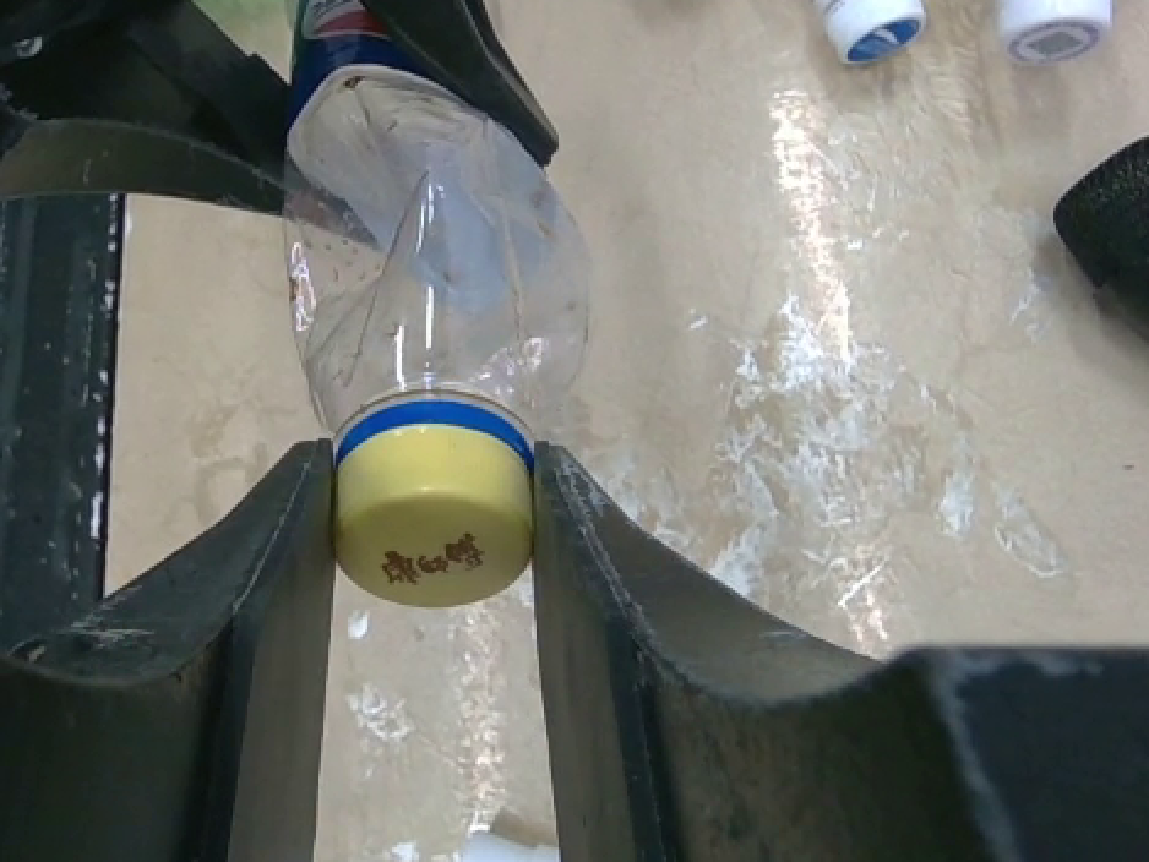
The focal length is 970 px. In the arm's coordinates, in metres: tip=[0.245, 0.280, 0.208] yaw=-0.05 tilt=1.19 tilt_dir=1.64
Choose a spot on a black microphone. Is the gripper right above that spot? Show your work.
Black microphone: at (1130, 224)
Where the gripper would land: (436, 466)
Error right in the picture: about 0.162 m
Error up in the picture: about 0.088 m
Picture right, in the arm's axes = (cos(yaw), sin(yaw)) = (cos(-0.05), sin(-0.05)) = (0.999, -0.050)
Picture up, in the arm's axes = (-sin(yaw), cos(yaw)) = (0.050, 0.999)
Move = error right * picture right + error up * picture up = 0.162 * (0.999, -0.050) + 0.088 * (0.050, 0.999) = (0.166, 0.080) m
Goal = tip + move = (0.245, 0.280) + (0.166, 0.080) = (0.411, 0.360) m
Distance to move = sqrt(0.166^2 + 0.080^2) = 0.184 m
Lined up (within 0.02 m)? 0.184 >= 0.02, so no
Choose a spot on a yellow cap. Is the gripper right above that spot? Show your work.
Yellow cap: at (434, 525)
Where the gripper would land: (436, 466)
Error right in the picture: about 0.005 m
Error up in the picture: about -0.011 m
Picture right, in the arm's axes = (cos(yaw), sin(yaw)) = (cos(-0.05), sin(-0.05)) = (0.999, -0.050)
Picture up, in the arm's axes = (-sin(yaw), cos(yaw)) = (0.050, 0.999)
Move = error right * picture right + error up * picture up = 0.005 * (0.999, -0.050) + (-0.011) * (0.050, 0.999) = (0.004, -0.011) m
Goal = tip + move = (0.245, 0.280) + (0.004, -0.011) = (0.249, 0.269) m
Distance to move = sqrt(0.004^2 + (-0.011)^2) = 0.012 m
Lined up (within 0.02 m)? 0.012 < 0.02, so yes
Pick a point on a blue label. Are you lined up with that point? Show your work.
Blue label: at (336, 28)
Where the gripper would land: (436, 466)
Error right in the picture: about -0.027 m
Error up in the picture: about 0.096 m
Picture right, in the arm's axes = (cos(yaw), sin(yaw)) = (cos(-0.05), sin(-0.05)) = (0.999, -0.050)
Picture up, in the arm's axes = (-sin(yaw), cos(yaw)) = (0.050, 0.999)
Move = error right * picture right + error up * picture up = -0.027 * (0.999, -0.050) + 0.096 * (0.050, 0.999) = (-0.022, 0.097) m
Goal = tip + move = (0.245, 0.280) + (-0.022, 0.097) = (0.223, 0.377) m
Distance to move = sqrt((-0.022)^2 + 0.097^2) = 0.099 m
Lined up (within 0.02 m)? 0.099 >= 0.02, so no
